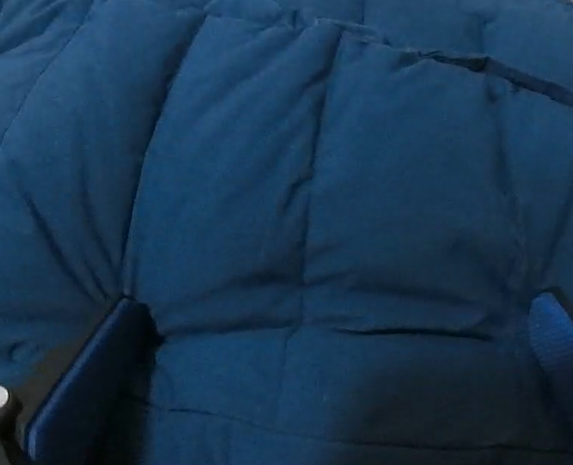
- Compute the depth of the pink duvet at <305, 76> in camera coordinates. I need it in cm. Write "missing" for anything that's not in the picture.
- missing
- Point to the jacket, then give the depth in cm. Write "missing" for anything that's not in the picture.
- <299, 139>, 11.2 cm
